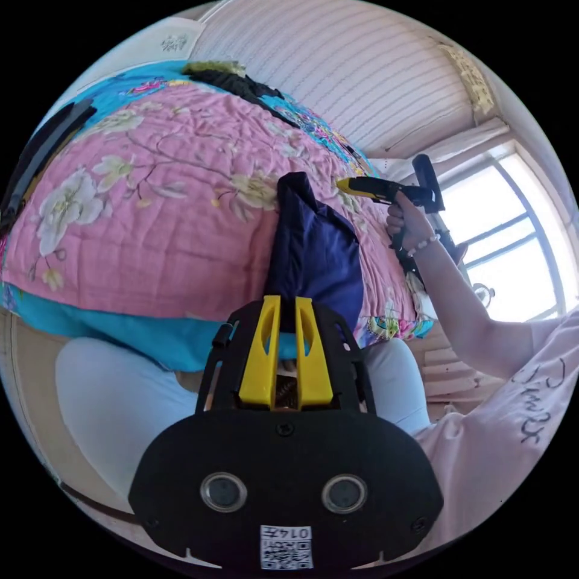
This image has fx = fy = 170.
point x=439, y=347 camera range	53 in
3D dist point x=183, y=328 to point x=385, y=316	21 in
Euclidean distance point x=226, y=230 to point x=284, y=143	19 in
